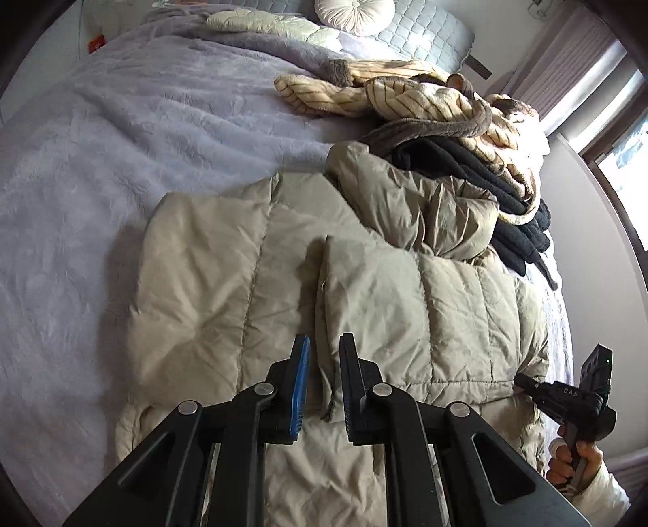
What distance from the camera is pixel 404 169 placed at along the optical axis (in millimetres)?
348

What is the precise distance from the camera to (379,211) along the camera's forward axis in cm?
25.2

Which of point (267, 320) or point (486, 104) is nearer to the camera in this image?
point (267, 320)

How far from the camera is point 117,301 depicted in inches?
6.72

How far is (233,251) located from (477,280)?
0.265 meters

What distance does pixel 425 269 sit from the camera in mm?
231

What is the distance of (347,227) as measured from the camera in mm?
237

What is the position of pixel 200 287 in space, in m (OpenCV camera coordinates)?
(-0.089, 0.009, 0.162)

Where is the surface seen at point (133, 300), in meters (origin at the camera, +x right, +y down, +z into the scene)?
(-0.138, 0.018, 0.139)

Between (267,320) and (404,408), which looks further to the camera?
(267,320)

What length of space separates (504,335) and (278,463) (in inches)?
10.79

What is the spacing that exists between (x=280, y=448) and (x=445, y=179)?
38.7 cm

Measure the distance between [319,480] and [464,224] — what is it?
30.7 cm

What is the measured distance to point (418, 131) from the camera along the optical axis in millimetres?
307

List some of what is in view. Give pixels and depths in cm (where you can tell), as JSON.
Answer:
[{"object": "lavender bed cover", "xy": [101, 170]}, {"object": "beige quilted puffer jacket", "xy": [251, 267], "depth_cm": 18.4}, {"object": "cream striped blanket", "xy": [417, 97], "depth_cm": 30.6}]

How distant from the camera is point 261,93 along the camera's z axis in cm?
38.5

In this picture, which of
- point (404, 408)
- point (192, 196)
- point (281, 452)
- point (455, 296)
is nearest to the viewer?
point (404, 408)

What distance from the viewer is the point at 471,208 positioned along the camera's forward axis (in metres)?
0.276
